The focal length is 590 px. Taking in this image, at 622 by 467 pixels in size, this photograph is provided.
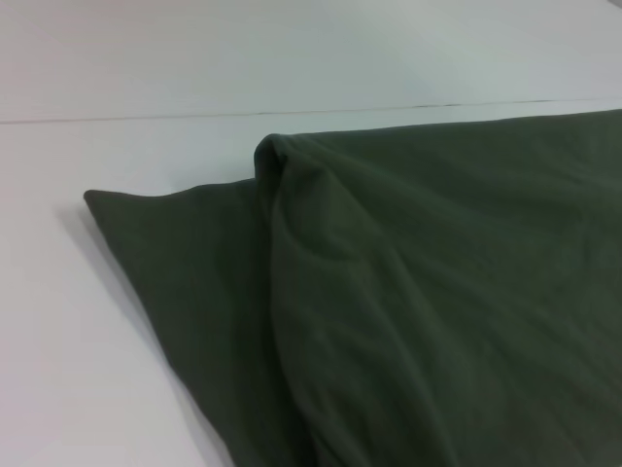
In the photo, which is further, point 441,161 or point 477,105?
point 477,105

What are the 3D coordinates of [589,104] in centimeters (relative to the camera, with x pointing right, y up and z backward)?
(27.9, 13.1, -58.7)

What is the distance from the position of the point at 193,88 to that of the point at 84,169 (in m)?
0.131

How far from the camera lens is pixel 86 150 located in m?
0.338

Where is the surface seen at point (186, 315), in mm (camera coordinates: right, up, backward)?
(-52, -34, -259)

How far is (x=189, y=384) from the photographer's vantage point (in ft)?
0.770

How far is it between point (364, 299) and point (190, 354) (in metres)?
0.084

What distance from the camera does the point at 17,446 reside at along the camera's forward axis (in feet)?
0.658

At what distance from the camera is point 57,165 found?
32.1 cm

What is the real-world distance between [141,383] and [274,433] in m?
0.055

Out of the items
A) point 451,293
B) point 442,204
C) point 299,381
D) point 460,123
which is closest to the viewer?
point 299,381

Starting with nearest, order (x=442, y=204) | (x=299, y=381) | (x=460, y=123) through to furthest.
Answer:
(x=299, y=381)
(x=442, y=204)
(x=460, y=123)

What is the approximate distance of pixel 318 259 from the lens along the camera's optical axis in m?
0.296

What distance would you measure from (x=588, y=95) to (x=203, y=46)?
1.277ft

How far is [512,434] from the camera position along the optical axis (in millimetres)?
249

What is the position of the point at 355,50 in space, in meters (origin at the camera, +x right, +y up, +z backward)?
(0.047, 0.175, -0.554)

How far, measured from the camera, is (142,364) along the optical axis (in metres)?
0.237

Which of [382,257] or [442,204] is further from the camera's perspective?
[442,204]

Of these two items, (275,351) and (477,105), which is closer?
(275,351)

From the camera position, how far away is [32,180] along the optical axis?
12.08 inches

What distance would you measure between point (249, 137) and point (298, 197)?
0.267ft

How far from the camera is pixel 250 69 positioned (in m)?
0.471

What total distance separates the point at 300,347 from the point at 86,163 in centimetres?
16.5
